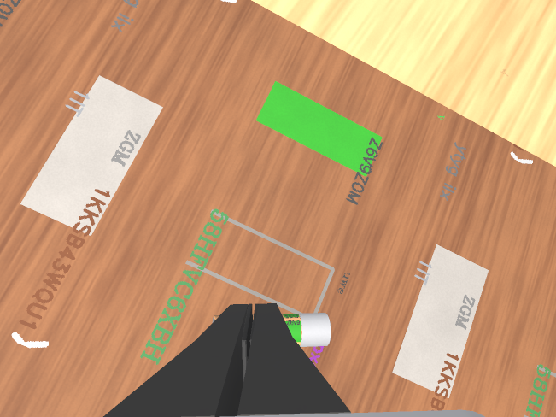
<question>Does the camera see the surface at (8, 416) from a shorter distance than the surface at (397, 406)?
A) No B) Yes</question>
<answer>B) Yes</answer>
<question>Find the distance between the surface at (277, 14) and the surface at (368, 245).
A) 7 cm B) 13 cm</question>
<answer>B) 13 cm</answer>
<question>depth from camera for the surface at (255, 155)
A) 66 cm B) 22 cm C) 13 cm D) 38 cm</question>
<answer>B) 22 cm</answer>
